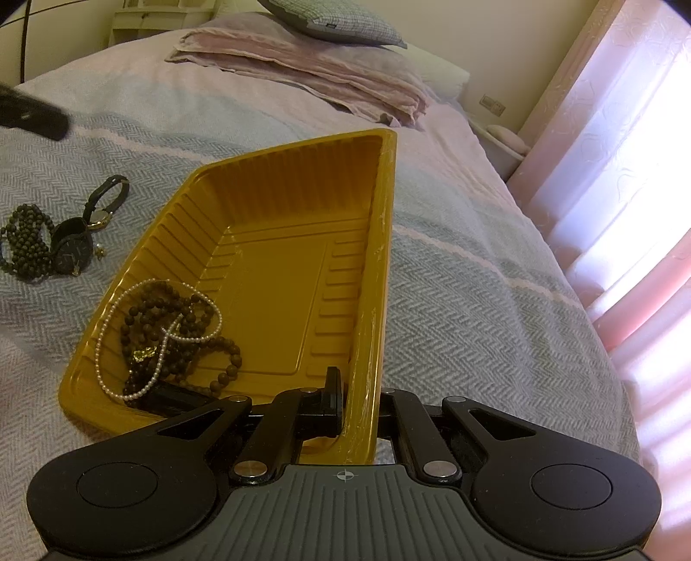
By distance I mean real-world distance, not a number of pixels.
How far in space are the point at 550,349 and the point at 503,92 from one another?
6.434ft

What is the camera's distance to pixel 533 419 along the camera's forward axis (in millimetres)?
290

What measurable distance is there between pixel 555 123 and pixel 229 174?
5.961ft

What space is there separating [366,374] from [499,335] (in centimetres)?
29.1

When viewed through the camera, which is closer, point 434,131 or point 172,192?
point 172,192

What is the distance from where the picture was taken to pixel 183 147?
1.250ft

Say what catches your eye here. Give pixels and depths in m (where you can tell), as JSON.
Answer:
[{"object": "pearl necklace", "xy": [104, 328]}, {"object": "black watch", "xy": [71, 250], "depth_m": 0.220}, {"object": "yellow tray", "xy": [380, 225], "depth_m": 0.163}, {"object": "dark bead bracelet", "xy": [26, 242]}, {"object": "soft bedspread", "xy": [475, 302], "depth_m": 0.364}]

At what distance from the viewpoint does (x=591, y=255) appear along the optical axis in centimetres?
101.1

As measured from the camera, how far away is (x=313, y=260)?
25.9 centimetres

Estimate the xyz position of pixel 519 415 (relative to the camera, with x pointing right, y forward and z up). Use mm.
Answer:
(183, 288, -124)

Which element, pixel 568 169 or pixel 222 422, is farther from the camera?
pixel 568 169

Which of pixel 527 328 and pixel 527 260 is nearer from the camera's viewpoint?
pixel 527 328

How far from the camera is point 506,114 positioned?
1.684m

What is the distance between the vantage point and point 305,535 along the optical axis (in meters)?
0.038

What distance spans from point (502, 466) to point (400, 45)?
3.857 ft

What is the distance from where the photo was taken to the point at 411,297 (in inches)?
12.97

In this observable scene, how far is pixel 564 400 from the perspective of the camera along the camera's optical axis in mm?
319

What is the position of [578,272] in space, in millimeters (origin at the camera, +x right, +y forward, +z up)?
(952, 1067, 101)
